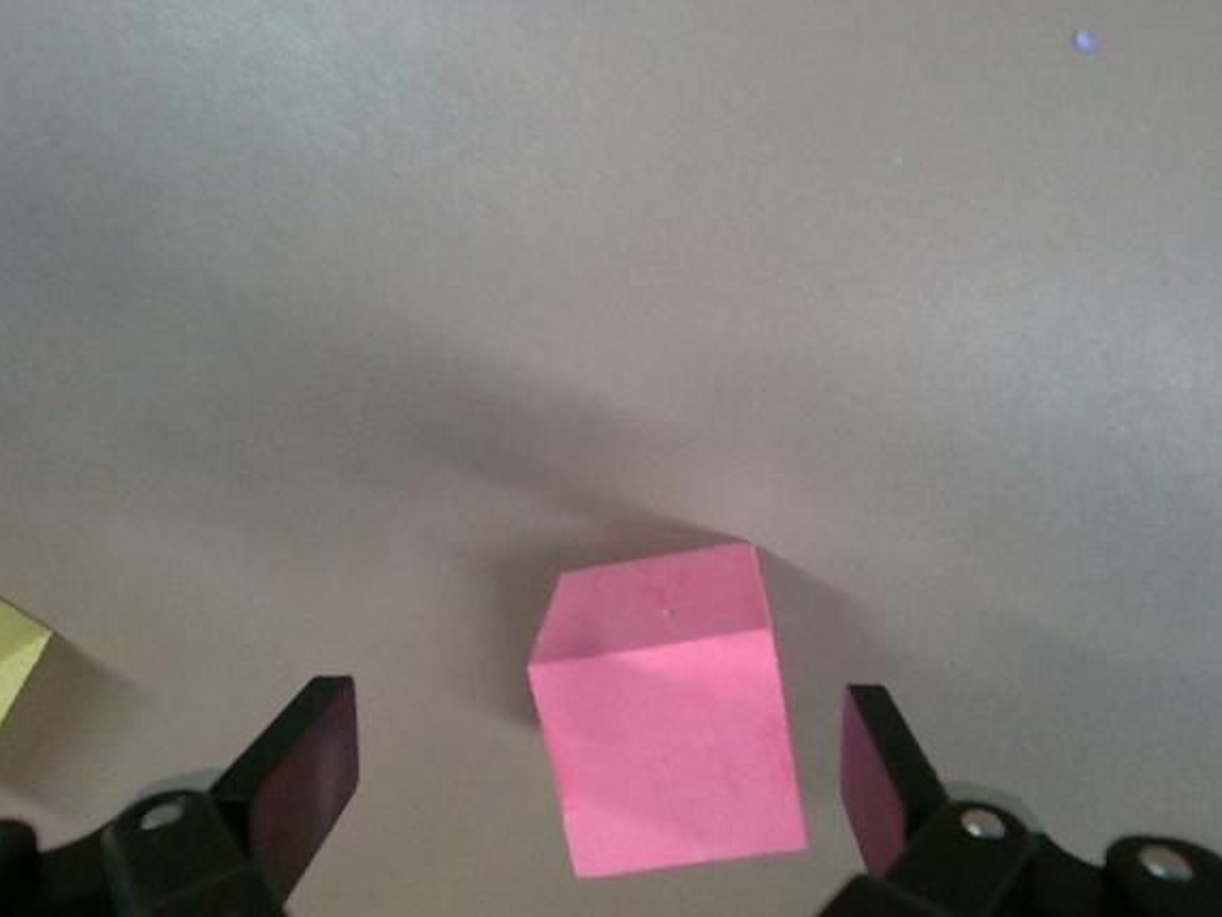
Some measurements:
Prompt: How far should the jaws open to grab the red block at 668,713?
Response: 59 mm

Prompt: Distance of the red block at 668,713 from the lens?
Response: 198 mm

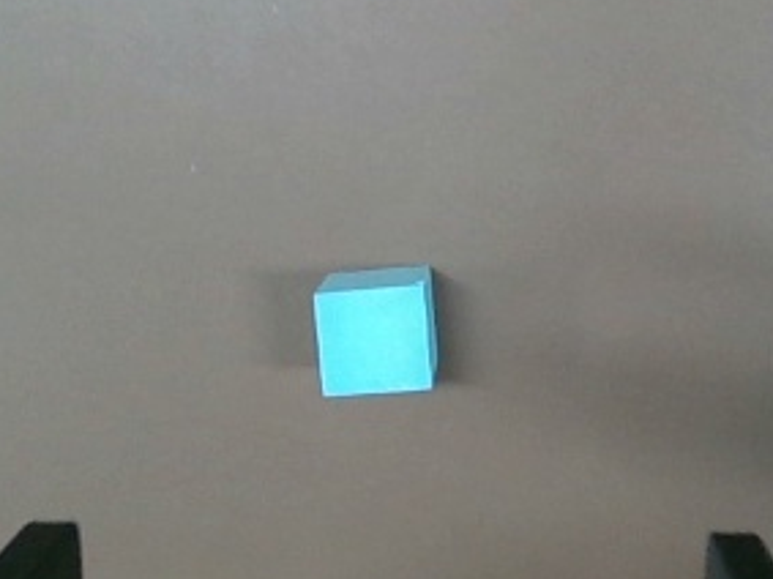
Prompt: How far should the jaws open to grab the light-blue cube at 375,331?
Response: 69 mm

Prompt: Distance of the light-blue cube at 375,331 from the lens?
Response: 584 mm

